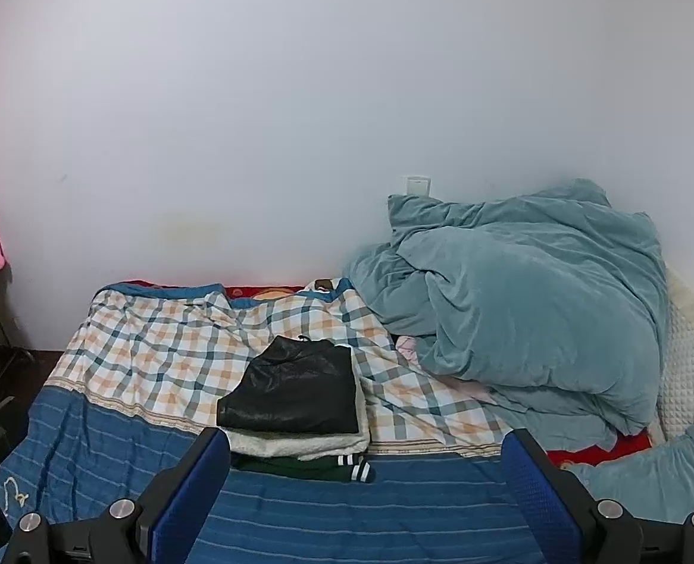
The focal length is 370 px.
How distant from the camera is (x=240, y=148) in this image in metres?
1.21

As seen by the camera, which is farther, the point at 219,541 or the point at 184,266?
the point at 184,266

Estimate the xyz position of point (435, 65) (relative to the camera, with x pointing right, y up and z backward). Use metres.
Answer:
(0.283, 0.744, -1.068)

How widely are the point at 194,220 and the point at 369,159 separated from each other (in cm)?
68.6

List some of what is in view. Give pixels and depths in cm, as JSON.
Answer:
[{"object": "white wall", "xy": [308, 106], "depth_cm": 114.5}, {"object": "shiny black garment", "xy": [290, 391], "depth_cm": 82.8}, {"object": "teal pillow", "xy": [659, 498], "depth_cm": 49.7}, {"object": "rumpled teal comforter", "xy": [528, 308], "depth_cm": 78.0}]

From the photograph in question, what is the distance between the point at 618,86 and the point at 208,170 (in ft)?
5.31

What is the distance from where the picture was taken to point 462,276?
0.84 m

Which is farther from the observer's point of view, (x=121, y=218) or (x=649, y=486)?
(x=121, y=218)

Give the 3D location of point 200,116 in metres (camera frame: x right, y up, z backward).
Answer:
(-0.516, 0.598, -1.140)

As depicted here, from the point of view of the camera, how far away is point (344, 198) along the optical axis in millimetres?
1304

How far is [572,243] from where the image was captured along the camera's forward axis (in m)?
0.92

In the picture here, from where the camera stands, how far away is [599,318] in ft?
2.55

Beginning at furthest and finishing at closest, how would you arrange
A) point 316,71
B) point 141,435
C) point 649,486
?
point 316,71, point 141,435, point 649,486

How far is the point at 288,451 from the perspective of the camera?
777 millimetres

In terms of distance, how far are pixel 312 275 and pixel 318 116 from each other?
0.61m

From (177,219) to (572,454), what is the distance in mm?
1560

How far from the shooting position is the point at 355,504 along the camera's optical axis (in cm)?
69.5

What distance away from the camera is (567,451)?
31.27 inches
